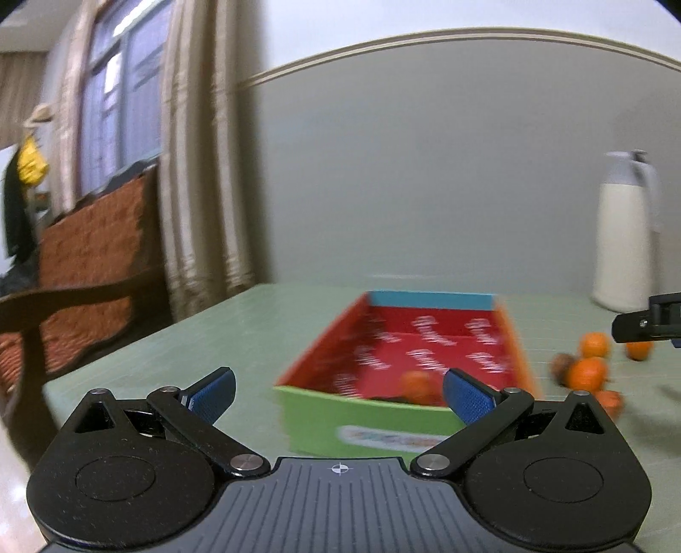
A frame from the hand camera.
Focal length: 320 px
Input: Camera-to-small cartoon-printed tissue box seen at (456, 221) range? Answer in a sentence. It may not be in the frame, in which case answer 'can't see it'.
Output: can't see it
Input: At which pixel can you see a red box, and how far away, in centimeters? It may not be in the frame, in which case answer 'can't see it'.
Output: (430, 340), 37.5 centimeters
